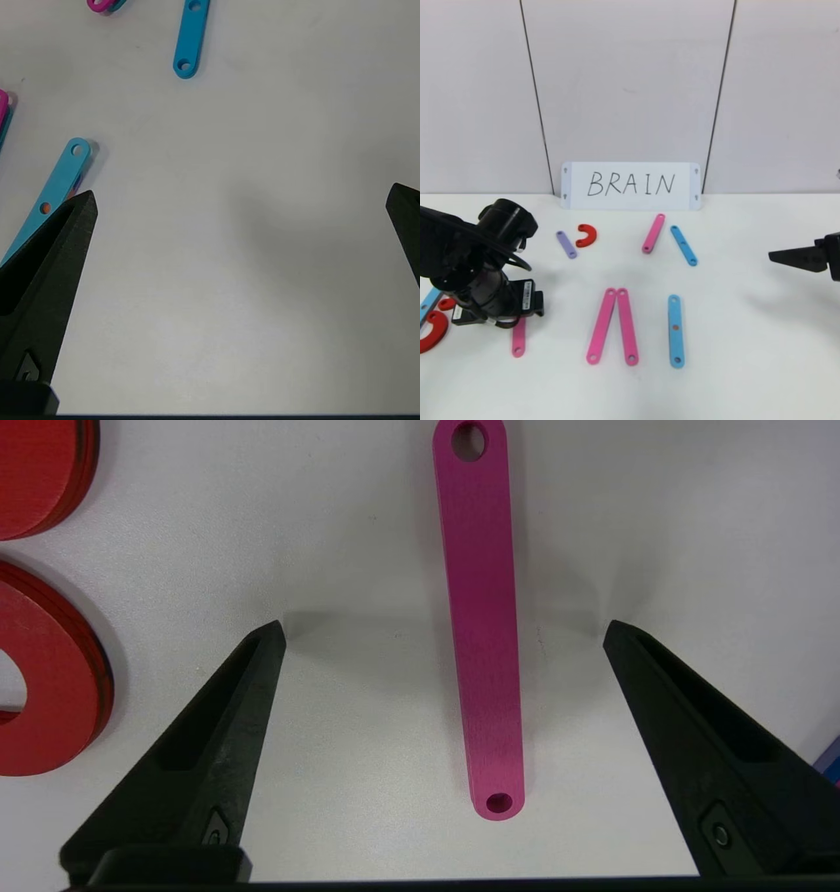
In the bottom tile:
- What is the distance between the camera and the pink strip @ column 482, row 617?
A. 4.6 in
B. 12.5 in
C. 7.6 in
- A
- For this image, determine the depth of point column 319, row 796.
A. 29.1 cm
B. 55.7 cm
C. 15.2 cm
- C
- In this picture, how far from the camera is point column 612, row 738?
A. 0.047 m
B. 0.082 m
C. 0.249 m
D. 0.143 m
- D
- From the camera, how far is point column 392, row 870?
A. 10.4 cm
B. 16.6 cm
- B
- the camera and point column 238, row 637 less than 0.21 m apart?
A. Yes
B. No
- A
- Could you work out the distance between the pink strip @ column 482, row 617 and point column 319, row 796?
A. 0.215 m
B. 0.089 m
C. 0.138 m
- B
